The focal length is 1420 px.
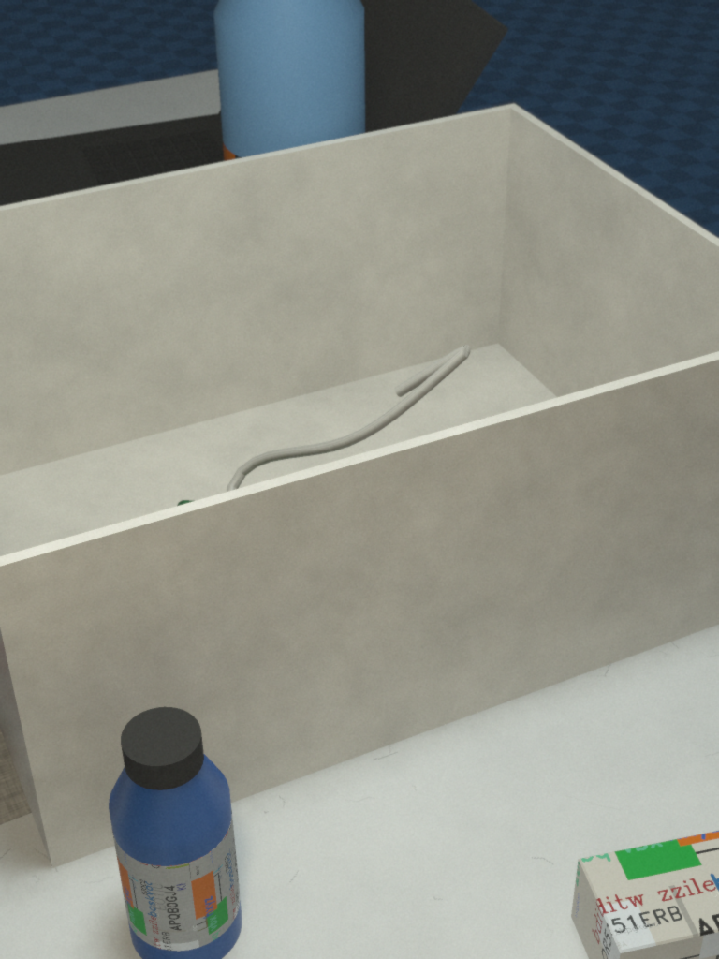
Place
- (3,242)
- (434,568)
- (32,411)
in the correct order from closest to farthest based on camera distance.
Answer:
(434,568) < (3,242) < (32,411)

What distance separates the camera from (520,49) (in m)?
3.523

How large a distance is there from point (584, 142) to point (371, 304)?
7.508 feet

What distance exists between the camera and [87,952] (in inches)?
23.02

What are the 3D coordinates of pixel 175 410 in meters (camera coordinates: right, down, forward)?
(-0.114, -0.043, 0.880)

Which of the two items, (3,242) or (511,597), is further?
(3,242)

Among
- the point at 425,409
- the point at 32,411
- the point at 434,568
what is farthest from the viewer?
the point at 425,409

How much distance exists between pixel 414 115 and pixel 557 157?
0.653 feet

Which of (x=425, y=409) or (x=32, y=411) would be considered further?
(x=425, y=409)

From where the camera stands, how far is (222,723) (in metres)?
0.616

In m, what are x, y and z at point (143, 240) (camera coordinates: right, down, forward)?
(-0.123, -0.136, 0.806)

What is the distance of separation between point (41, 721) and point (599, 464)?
0.265 meters

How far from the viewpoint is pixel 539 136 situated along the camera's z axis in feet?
2.775

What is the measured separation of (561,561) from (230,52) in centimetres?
36.5

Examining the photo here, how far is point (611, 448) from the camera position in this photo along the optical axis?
63.1 centimetres

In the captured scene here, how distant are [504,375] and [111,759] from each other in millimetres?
433

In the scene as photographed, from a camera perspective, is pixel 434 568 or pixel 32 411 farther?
pixel 32 411

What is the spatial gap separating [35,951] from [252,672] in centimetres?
14.4

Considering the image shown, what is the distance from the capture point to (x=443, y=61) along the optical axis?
3.260 ft

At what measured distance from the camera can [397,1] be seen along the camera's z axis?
3.516ft

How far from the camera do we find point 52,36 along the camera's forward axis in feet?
11.935

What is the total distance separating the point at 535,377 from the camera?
3.053 feet

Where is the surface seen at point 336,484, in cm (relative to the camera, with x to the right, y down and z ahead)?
(-0.9, 0.2, 57.0)
